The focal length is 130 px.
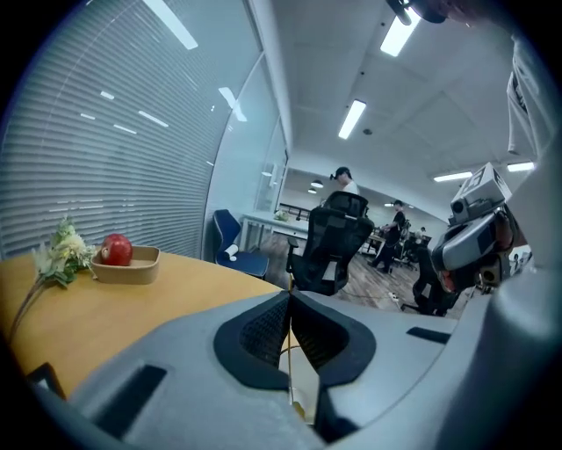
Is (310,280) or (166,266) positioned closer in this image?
(166,266)

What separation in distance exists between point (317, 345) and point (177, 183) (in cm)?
85.1

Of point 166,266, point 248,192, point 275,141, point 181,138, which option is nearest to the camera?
point 166,266

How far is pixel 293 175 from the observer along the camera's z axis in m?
4.22

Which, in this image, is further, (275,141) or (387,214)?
(387,214)

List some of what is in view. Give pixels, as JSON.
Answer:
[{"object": "spoon", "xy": [289, 365]}]

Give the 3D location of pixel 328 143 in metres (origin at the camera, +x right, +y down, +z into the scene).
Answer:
(1.319, -2.424, 3.496)

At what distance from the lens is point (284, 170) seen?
3725 millimetres

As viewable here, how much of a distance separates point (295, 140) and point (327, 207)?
12.071 feet

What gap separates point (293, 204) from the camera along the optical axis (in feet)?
14.61

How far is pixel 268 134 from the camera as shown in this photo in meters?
1.65

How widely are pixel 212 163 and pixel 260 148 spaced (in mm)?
915

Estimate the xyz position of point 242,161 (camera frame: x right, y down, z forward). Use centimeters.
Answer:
(-41.7, -63.6, 121.9)

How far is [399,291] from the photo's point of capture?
1764mm

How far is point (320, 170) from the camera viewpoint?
12.390ft

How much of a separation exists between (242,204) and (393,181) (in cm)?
455.2

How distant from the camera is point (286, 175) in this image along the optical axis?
4070 millimetres

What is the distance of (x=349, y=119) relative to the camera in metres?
1.88
